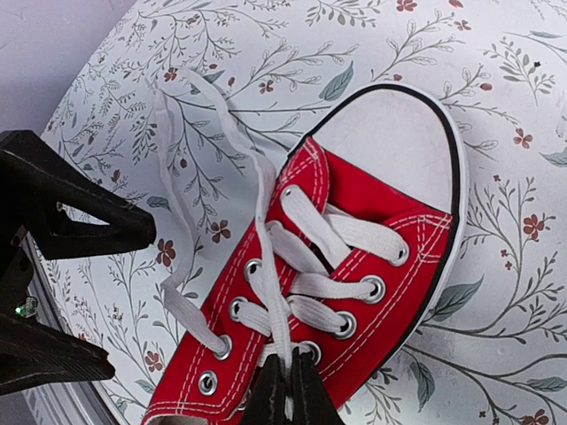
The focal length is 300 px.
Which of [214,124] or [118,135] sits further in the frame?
[118,135]

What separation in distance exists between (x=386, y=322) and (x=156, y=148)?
0.207m

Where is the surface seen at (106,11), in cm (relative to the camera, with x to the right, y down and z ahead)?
(-30.2, -33.7, 37.3)

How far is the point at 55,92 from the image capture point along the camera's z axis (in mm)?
381

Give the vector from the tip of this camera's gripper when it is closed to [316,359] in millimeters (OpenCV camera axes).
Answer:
(10, -1, 2)

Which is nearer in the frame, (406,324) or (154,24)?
(406,324)

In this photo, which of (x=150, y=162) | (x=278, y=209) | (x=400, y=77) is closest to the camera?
(x=278, y=209)

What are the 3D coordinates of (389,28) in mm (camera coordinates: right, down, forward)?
(73, -127, 176)

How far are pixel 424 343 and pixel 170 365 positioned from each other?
116mm

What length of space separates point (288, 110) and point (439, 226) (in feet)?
0.402

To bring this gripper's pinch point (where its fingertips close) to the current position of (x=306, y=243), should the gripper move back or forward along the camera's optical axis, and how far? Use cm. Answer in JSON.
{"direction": "forward", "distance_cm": 1.8}

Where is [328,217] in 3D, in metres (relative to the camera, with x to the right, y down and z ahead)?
(0.016, 0.002, 0.111)

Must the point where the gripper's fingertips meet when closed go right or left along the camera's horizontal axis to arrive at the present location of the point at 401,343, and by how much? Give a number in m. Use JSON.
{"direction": "right", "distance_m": 0.045}

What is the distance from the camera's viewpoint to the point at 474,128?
141mm

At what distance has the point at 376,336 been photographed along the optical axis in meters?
0.097

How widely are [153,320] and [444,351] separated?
0.177 metres

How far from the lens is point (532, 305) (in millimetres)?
109

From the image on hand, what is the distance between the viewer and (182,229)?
19.2 centimetres

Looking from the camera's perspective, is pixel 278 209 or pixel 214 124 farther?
pixel 214 124

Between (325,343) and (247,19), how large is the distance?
0.255 meters

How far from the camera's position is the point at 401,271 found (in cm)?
10.1

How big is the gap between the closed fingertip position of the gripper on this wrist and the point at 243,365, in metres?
0.016

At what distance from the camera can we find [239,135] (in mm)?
195

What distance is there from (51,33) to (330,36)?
451 millimetres

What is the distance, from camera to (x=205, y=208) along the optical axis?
0.189 metres

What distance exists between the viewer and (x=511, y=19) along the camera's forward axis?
0.144 m

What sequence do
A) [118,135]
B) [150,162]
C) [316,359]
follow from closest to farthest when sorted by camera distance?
[316,359] → [150,162] → [118,135]
